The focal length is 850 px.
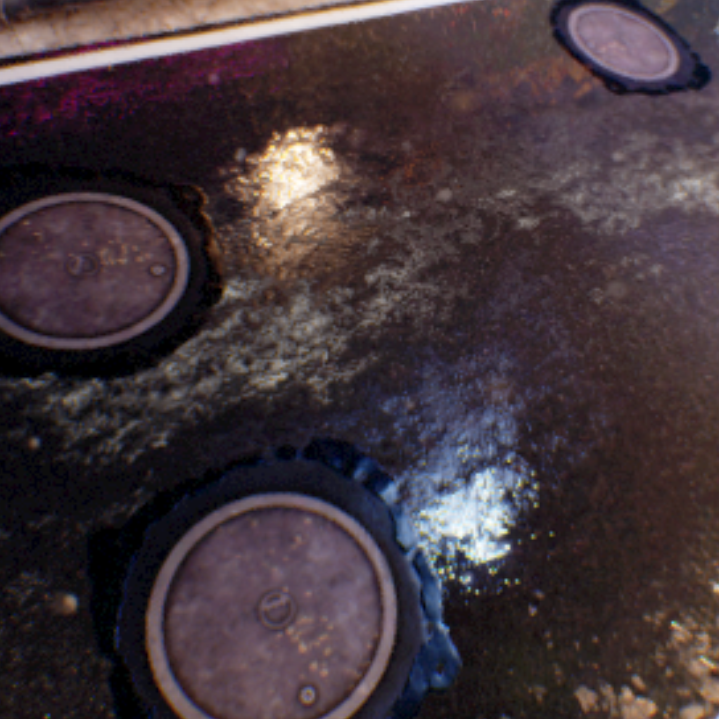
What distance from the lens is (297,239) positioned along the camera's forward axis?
5.06 meters

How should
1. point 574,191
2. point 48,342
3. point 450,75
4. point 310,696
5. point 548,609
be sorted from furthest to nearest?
point 450,75
point 574,191
point 48,342
point 548,609
point 310,696

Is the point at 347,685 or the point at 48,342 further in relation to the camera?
the point at 48,342

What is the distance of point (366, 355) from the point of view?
15.5 ft

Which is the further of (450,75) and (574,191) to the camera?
(450,75)

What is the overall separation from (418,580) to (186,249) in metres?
2.19

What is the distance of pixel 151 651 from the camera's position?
149 inches

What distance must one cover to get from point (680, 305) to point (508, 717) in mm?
2796

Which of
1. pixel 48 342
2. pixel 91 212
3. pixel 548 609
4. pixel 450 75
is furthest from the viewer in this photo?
pixel 450 75

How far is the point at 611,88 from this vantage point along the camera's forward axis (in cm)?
654

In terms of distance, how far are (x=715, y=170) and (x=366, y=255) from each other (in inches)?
121

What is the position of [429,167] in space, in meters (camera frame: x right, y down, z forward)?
(0.49, -1.31, 5.61)

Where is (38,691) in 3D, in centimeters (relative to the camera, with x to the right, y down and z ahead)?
(-118, 121, 366)

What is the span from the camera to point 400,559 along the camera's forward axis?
4154mm

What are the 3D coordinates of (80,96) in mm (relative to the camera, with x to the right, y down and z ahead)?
(-1710, -1664, 5362)

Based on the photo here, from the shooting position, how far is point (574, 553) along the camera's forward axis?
14.1 feet

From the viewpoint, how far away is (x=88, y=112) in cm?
530

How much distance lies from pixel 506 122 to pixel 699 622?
3.59 meters

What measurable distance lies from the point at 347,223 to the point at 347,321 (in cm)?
73

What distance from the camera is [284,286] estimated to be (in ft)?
16.0

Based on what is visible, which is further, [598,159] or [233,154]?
[598,159]

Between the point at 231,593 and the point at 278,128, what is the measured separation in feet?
9.74

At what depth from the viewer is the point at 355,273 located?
16.4 ft
